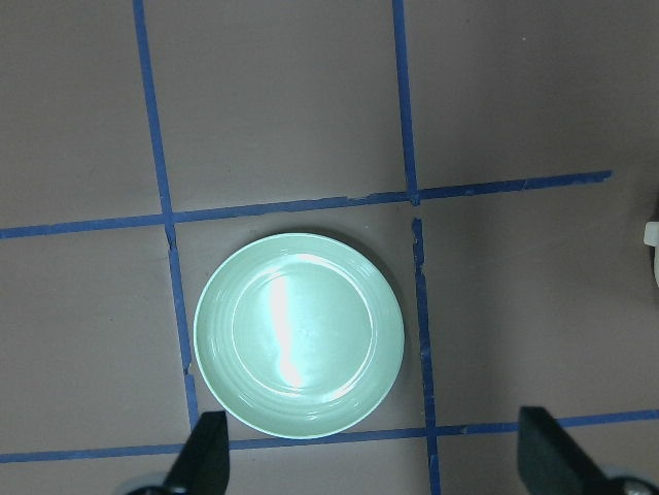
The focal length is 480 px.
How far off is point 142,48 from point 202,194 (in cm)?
14.8

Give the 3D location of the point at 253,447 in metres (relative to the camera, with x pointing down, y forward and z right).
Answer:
(0.211, 0.501, -0.084)

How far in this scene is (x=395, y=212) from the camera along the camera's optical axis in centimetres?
46.4

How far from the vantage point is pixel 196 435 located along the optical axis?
0.432 ft

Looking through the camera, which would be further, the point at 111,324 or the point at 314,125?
the point at 111,324

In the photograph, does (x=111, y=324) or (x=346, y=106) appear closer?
(x=346, y=106)

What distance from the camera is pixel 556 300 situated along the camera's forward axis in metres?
0.47

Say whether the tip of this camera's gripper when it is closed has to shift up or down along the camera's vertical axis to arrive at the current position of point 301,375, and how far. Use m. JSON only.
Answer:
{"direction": "down", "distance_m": 0.073}

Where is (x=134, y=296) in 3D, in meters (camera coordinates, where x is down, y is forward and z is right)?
(0.051, 0.486, -0.204)

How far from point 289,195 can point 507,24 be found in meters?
0.26

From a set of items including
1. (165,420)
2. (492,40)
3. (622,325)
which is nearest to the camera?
(492,40)

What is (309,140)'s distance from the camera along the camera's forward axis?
1.504ft

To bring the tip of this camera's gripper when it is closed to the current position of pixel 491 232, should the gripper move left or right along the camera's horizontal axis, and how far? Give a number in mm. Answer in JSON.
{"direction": "right", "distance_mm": 141}

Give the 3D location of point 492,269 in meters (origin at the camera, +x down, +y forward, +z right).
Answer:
(0.023, 0.467, 0.155)

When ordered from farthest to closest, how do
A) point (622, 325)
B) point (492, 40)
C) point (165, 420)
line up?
point (165, 420)
point (622, 325)
point (492, 40)

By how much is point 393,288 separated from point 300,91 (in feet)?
0.69

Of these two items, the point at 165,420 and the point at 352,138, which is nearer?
the point at 352,138

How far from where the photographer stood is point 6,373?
502 mm

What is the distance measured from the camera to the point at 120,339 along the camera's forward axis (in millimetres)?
492

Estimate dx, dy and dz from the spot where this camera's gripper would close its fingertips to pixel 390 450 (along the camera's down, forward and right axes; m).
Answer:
(0.153, 0.335, 0.047)

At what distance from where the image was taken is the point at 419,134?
45.3 centimetres

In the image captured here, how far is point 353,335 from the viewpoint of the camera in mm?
478

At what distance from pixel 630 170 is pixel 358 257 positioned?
0.27m

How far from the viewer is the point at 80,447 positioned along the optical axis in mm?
510

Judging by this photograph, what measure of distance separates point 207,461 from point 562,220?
42.4 centimetres

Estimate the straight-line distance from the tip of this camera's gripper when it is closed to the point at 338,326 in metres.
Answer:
0.32

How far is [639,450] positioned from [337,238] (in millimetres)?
378
